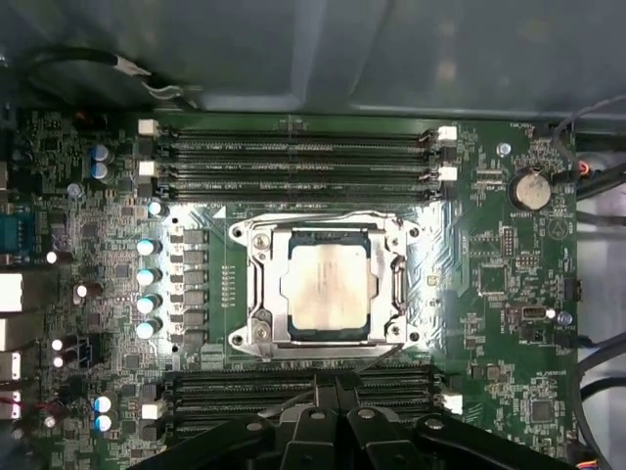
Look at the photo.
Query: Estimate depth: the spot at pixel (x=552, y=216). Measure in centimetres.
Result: 21.8 centimeters
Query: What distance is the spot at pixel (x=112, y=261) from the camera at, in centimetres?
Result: 19.7 centimeters
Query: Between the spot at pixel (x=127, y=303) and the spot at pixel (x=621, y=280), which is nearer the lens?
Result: the spot at pixel (x=127, y=303)
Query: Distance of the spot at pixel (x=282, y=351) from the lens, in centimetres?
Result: 20.2 centimeters
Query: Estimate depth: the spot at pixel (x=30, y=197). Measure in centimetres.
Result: 19.3 centimeters
